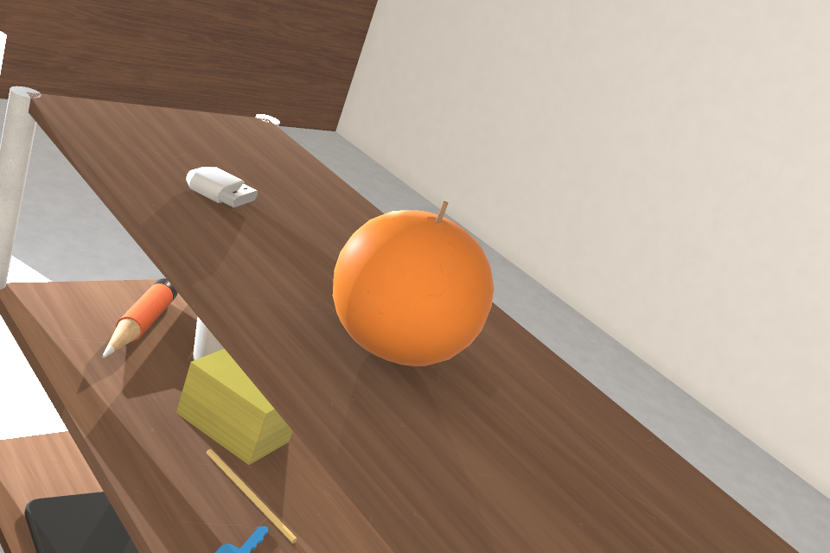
Question: Which is closer to where the photo was taken from, the plug at (220, 186) or the surface at (694, 476)?
A. the plug at (220, 186)
B. the surface at (694, 476)
Answer: B

Question: distance camera the block at (231, 408)
A. 38 cm
B. 25 cm
C. 57 cm
D. 16 cm
Answer: C

Question: Next, the distance between the plug at (220, 186) and the marker at (142, 315).
A. 2 cm
B. 8 cm
C. 4 cm
D. 15 cm
Answer: D

Question: Report the depth value at the marker at (142, 315).
A. 145 cm
B. 65 cm
C. 218 cm
D. 97 cm
Answer: B

